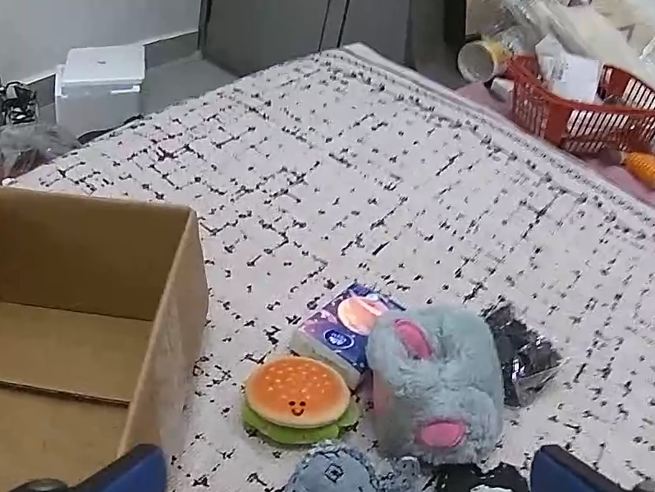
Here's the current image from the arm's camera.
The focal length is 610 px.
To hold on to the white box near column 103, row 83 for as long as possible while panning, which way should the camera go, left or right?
left
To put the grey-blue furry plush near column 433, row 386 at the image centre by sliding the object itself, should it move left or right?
left
